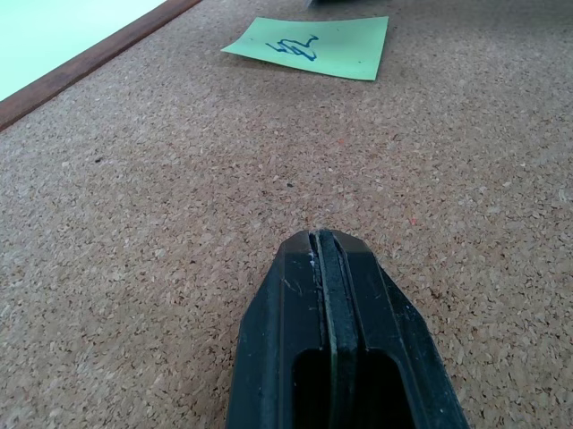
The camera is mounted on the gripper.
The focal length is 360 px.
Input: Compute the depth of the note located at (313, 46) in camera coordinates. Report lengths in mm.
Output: Estimated at 182 mm.
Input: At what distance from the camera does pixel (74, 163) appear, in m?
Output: Pixel (74, 163) sits about 0.14 m away.
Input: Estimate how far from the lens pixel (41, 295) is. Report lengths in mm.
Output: Pixel (41, 295) sits about 105 mm away.
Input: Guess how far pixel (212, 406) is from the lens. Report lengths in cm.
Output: Its depth is about 8 cm.
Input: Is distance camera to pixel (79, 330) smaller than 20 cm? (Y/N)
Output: Y
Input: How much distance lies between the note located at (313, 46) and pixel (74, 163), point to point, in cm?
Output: Around 13 cm, point to point.
